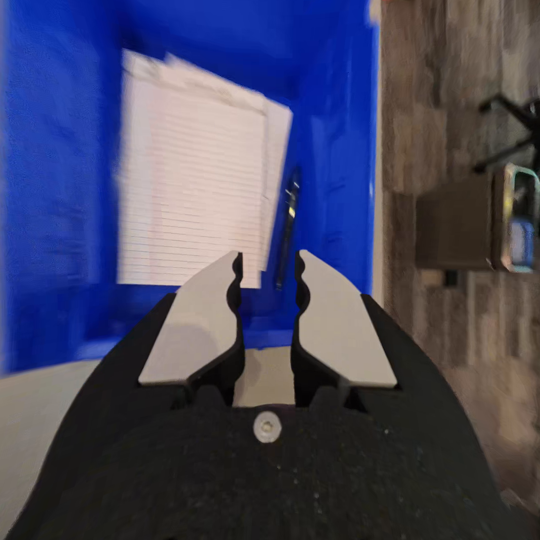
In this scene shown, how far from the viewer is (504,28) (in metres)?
1.467

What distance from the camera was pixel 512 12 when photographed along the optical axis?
4.888 ft

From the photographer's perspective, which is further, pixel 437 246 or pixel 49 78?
pixel 437 246

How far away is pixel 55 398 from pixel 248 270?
20.1 centimetres

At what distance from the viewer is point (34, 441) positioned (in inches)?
7.49

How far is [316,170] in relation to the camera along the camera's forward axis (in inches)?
9.16

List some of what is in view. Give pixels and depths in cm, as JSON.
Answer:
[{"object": "blue bin", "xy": [58, 175], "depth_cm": 13.5}, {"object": "blue pen", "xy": [287, 227], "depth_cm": 25.0}, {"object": "dark box", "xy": [456, 225], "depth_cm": 106.9}, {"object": "white lined notepad", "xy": [193, 175], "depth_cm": 22.0}]

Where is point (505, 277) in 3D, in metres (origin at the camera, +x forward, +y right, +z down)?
(1.492, 1.553, 0.049)

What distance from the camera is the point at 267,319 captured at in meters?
0.247

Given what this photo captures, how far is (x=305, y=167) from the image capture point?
0.252 m

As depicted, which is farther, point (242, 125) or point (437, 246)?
point (437, 246)

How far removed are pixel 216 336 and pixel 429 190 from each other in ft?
5.218

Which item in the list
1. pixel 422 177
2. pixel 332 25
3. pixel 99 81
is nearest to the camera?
pixel 99 81

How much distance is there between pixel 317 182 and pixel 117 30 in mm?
218

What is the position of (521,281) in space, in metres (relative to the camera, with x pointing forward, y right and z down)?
(1.543, 1.714, 0.081)

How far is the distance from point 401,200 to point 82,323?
1416mm

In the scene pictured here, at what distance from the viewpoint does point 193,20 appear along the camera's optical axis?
19.7 centimetres

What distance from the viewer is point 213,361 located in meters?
0.067
